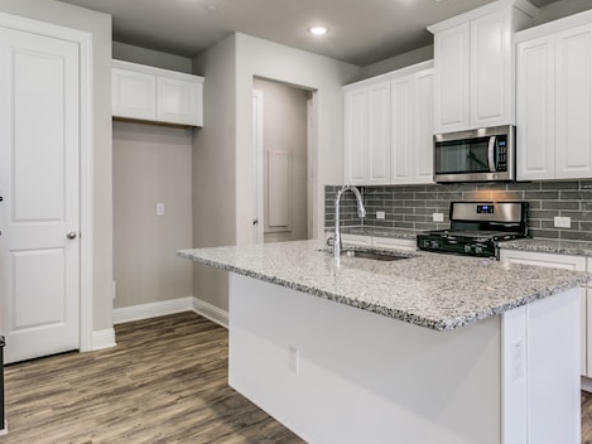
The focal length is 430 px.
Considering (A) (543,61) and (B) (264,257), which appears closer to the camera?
(B) (264,257)

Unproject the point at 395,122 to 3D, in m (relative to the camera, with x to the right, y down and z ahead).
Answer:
(0.99, -0.99, 4.17)

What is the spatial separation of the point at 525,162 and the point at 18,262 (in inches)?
152

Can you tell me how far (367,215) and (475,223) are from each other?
4.81 feet

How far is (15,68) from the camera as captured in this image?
3181 millimetres

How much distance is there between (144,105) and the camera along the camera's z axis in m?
4.04

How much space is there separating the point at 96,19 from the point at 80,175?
1279 mm

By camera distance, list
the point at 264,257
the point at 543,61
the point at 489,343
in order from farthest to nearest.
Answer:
the point at 543,61
the point at 264,257
the point at 489,343

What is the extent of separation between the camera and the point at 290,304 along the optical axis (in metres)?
2.24

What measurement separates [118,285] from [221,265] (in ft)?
8.78

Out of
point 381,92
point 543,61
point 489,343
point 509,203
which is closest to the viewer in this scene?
point 489,343

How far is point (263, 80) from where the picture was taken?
4.18 metres

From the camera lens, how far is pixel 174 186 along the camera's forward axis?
461 cm

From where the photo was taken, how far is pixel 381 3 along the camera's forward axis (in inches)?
128

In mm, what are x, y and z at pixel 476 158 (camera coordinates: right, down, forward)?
(1461, -517, 3374)

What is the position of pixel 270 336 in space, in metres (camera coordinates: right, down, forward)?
(-0.14, 0.63, 2.41)

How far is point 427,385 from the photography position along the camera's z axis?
1.58m

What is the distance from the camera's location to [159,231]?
4.54 meters

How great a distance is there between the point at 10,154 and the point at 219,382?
222 cm

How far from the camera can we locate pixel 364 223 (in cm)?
508

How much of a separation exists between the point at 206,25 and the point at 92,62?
38.8 inches

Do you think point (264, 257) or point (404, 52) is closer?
point (264, 257)

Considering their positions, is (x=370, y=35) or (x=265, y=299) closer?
(x=265, y=299)
